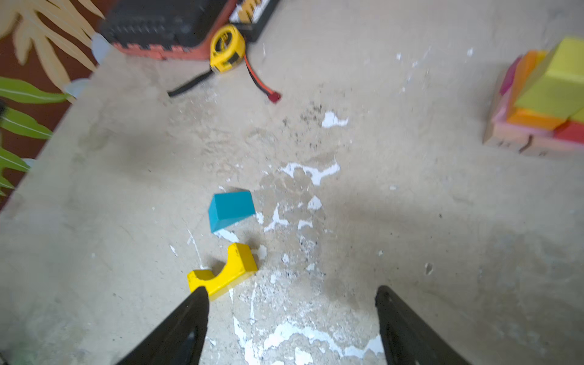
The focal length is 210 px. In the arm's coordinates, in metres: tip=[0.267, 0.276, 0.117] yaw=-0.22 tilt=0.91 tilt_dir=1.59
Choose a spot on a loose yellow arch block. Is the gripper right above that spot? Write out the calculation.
Loose yellow arch block: pixel (227, 271)
Going straight down, the gripper lands at: (323, 288)
Error right in the picture ≈ -0.083 m
Error up in the picture ≈ 0.013 m
Picture right, in the arm's axes = (cos(yaw), sin(yaw)) = (cos(-0.22), sin(-0.22)) = (0.976, -0.218)
Picture up, in the arm's axes = (-sin(yaw), cos(yaw)) = (0.218, 0.976)
Move = error right × picture right + error up × picture up = -0.083 × (0.976, -0.218) + 0.013 × (0.218, 0.976) = (-0.078, 0.031) m
Target = tip + move = (0.267, 0.276) + (-0.078, 0.031) = (0.189, 0.307) m
Distance to move = √((-0.078)² + 0.031²) = 0.084 m
Lined up (within 0.02 m)? 0.084 ≥ 0.02, so no
